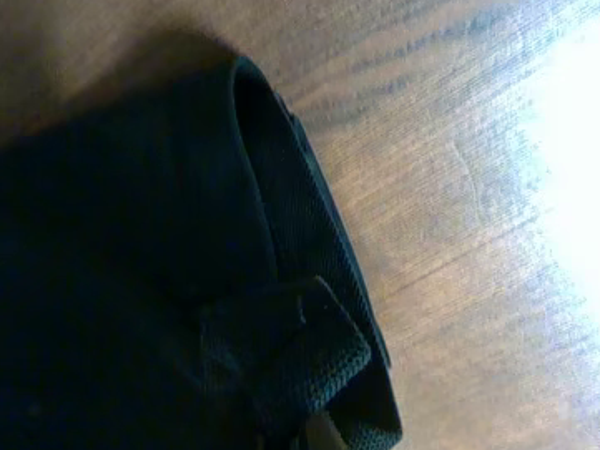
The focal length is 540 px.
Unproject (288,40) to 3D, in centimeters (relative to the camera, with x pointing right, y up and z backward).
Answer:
(-0.4, 6.3, -18.2)

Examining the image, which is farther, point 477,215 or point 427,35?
point 477,215

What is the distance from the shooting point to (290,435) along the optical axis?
76mm

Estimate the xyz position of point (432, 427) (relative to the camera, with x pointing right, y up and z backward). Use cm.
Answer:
(6.6, -10.0, -27.0)

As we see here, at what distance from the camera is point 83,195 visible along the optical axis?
19.6cm

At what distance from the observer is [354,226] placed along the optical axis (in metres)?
0.22

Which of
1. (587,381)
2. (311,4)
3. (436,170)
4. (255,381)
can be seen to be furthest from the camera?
(587,381)

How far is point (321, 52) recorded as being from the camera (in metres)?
0.18

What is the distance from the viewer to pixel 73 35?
181 mm

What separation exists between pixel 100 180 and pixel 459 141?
0.13 meters

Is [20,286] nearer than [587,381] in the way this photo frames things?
Yes

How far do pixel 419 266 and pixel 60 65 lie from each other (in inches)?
6.22

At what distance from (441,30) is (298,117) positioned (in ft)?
0.18

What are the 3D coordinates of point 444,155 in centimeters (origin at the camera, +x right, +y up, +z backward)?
(5.3, 2.6, -20.2)

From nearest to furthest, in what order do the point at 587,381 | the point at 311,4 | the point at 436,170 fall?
the point at 311,4, the point at 436,170, the point at 587,381

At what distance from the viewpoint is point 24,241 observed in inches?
8.03

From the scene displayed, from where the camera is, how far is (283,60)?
185mm

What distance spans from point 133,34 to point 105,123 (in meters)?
0.03

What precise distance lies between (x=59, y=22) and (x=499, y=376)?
9.27 inches

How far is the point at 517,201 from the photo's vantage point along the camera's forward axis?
0.21m

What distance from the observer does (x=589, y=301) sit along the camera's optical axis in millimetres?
234

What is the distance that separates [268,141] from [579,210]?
0.12m

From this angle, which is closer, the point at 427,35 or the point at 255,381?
the point at 255,381
